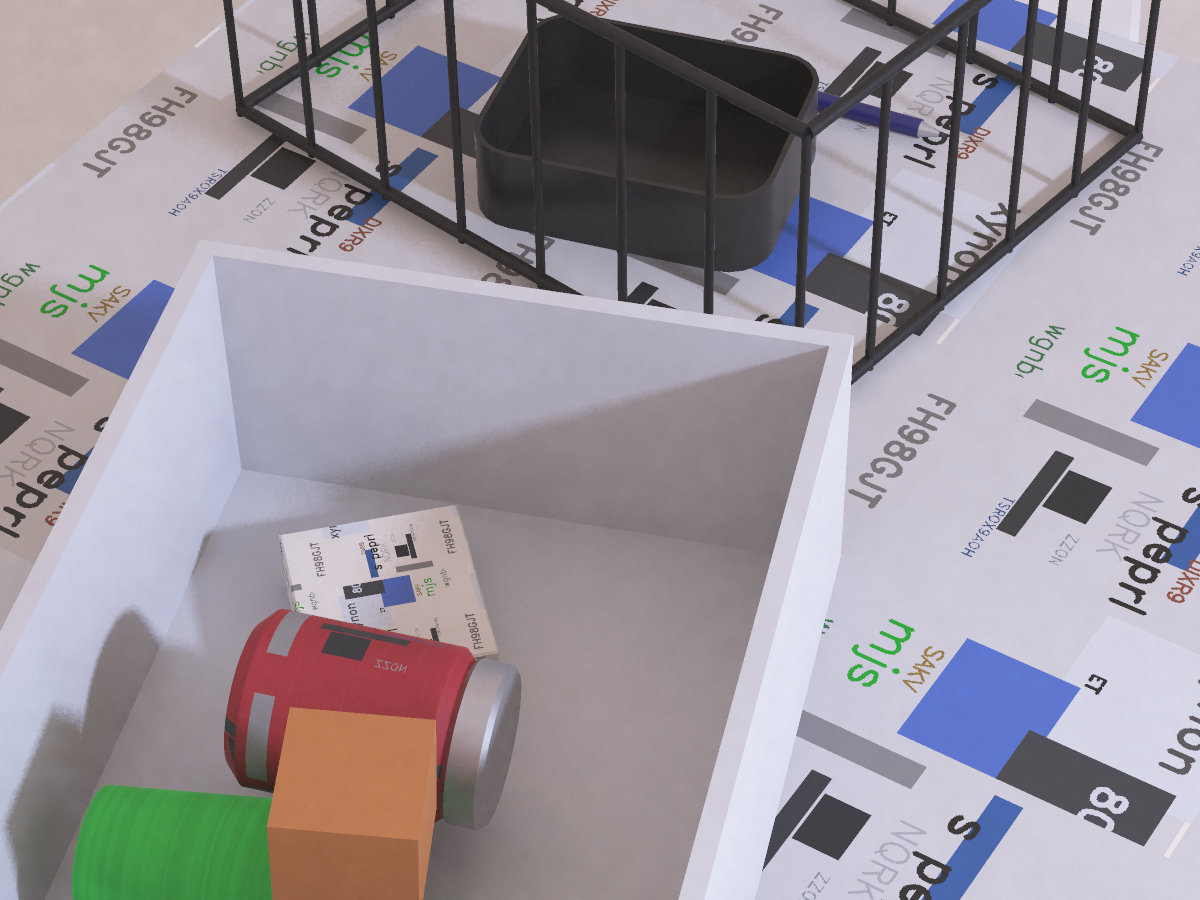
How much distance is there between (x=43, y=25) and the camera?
9.225ft

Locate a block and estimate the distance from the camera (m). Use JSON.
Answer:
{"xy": [352, 807], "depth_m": 0.996}

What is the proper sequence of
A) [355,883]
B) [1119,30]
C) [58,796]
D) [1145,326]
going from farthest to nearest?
[1119,30] → [1145,326] → [58,796] → [355,883]

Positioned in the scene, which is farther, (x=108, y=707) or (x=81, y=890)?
(x=108, y=707)

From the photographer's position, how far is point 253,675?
108.1 centimetres

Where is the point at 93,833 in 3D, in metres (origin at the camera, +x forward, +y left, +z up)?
(1.066, 0.176, -0.134)

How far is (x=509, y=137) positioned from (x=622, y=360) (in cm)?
27.3

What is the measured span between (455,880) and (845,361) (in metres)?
0.241

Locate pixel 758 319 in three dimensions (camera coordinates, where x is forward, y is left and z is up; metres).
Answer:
(1.343, -0.070, 0.057)

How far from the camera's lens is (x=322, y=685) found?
1.078m

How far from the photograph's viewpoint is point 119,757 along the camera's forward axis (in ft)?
3.820

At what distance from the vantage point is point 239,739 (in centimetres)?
108.2

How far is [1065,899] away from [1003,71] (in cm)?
48.9

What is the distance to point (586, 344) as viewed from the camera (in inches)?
46.48

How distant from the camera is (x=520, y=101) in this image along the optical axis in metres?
1.430

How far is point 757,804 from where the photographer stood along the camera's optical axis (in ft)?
3.529

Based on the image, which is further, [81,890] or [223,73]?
[223,73]

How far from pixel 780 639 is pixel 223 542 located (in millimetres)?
282
